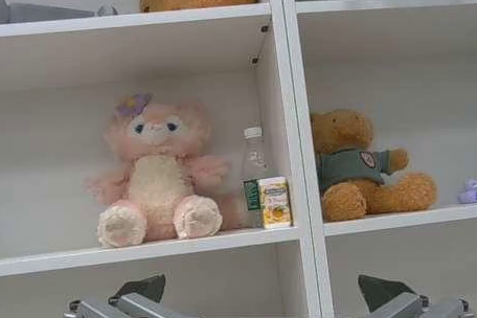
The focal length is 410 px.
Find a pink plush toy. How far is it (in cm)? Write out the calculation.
Pixel: (158, 139)
Opposite edges: (108, 173), (222, 159)
Span in the image = √((222 − 108)² + (173 − 159)²) = 115 px
True span ≈ 19.8 cm
Depth = focal length × true span / span in the image = 410 × 19.8 / 115 = 70.6 cm
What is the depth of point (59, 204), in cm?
80.6
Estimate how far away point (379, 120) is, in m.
0.877
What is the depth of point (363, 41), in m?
0.773
